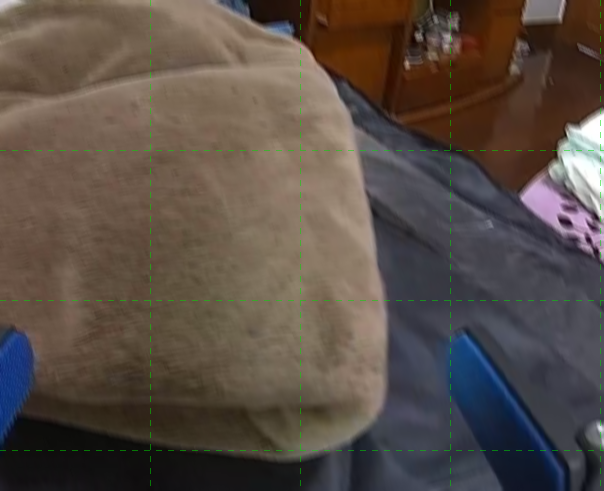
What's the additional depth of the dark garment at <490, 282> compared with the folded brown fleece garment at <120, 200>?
About 11.0 centimetres
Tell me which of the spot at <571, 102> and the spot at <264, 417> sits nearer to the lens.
The spot at <264, 417>
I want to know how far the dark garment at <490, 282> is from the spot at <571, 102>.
About 288.5 centimetres
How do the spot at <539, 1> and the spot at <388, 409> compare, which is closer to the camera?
The spot at <388, 409>
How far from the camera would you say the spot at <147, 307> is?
About 12.8 centimetres
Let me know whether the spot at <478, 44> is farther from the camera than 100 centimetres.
Yep
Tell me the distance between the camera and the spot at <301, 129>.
About 20.2 centimetres
